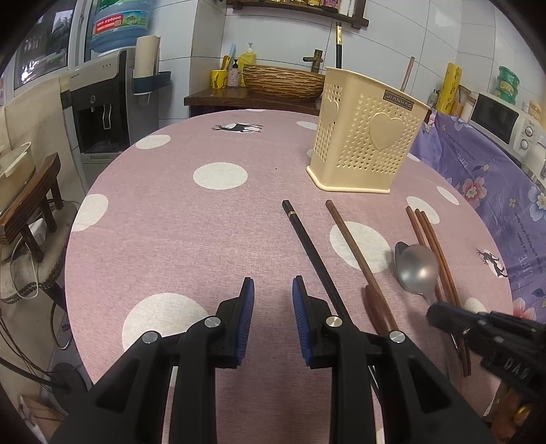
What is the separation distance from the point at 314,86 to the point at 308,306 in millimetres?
878

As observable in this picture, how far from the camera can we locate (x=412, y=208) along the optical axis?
27.6 centimetres

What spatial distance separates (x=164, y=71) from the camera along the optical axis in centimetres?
62.1

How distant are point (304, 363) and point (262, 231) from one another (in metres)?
0.12

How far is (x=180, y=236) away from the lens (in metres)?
0.18

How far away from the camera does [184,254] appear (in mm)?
164

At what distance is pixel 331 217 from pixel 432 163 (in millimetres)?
916

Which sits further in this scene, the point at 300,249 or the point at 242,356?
the point at 300,249

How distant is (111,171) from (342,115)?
1.073 feet

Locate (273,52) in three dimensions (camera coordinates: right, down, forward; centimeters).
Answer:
(-0.3, -98.2, 85.6)

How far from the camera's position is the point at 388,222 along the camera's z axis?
0.779 feet

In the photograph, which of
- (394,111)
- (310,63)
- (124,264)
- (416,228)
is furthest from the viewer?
(310,63)

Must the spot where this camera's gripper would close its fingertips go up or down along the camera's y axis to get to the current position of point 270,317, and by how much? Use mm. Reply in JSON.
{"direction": "down", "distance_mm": 27}

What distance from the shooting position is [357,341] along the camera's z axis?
2.53 inches

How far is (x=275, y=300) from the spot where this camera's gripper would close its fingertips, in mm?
25

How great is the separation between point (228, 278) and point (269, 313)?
0.04 meters

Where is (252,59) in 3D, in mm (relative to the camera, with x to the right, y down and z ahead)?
(-115, -912, 853)

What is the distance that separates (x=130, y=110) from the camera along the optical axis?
0.55 metres

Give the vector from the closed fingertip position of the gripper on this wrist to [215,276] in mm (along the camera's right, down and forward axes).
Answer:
(-45, 1, 24)

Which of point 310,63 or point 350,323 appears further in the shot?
point 310,63

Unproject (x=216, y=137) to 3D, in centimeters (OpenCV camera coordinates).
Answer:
(-10.6, -17.0, 35.1)

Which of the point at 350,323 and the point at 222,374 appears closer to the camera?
the point at 350,323

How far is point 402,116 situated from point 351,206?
0.449ft

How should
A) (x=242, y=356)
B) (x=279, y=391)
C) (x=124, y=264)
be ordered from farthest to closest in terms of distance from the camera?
(x=124, y=264) → (x=279, y=391) → (x=242, y=356)

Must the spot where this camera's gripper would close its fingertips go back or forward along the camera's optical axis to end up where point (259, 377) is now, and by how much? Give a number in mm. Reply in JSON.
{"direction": "back", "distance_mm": 25}

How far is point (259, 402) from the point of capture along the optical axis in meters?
0.09

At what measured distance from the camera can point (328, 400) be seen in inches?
3.80
